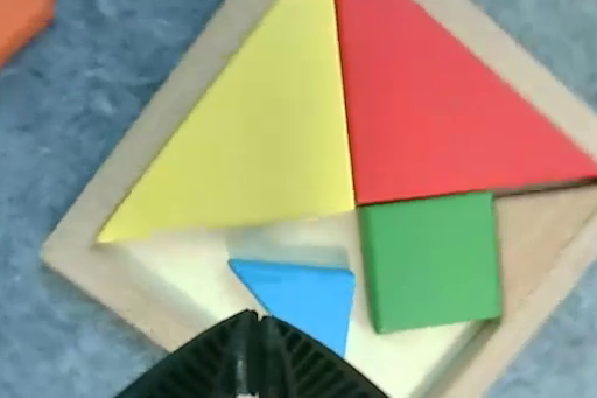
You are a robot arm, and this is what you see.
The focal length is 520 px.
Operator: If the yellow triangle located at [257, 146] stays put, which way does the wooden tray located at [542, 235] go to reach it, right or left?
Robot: left
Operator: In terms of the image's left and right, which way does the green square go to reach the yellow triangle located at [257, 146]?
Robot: left
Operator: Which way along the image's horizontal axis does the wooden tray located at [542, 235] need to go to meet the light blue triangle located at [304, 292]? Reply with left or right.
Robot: left
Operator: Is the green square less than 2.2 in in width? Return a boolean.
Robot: true
